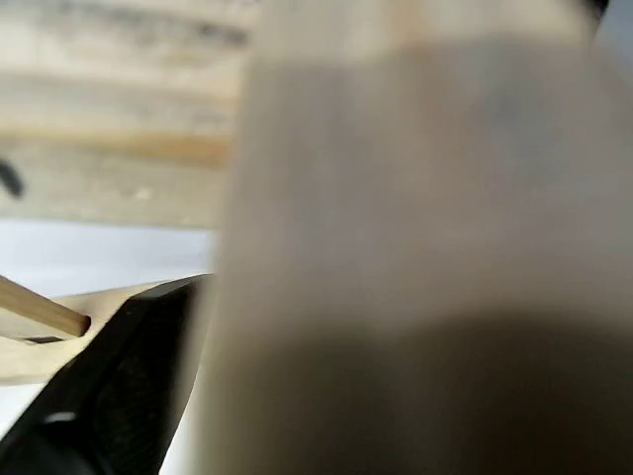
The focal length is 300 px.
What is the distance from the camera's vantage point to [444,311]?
66 millimetres

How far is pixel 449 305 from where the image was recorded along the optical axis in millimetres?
67

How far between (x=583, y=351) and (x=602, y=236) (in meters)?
0.039

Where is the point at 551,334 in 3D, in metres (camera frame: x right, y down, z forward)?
(0.049, 0.016, 0.063)

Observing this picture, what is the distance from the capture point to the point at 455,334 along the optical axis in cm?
6.3

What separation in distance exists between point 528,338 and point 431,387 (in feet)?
0.083

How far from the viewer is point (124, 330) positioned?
2.48 inches

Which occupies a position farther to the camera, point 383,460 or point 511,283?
point 511,283

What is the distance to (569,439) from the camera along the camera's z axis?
0.165ft

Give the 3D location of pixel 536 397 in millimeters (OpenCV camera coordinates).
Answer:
(40, 25, 55)

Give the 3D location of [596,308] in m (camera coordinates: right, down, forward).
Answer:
(0.063, 0.011, 0.068)

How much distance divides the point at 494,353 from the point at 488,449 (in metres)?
0.018

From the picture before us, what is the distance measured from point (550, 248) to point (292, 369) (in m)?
0.072

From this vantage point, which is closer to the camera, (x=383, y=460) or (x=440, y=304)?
(x=383, y=460)

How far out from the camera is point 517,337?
6.3 centimetres

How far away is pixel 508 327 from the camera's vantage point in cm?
6.4

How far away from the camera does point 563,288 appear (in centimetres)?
7.1

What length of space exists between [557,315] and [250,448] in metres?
0.069

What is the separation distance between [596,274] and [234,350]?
8.8 cm

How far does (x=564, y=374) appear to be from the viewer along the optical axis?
5.8 centimetres

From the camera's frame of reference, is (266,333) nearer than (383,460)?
No
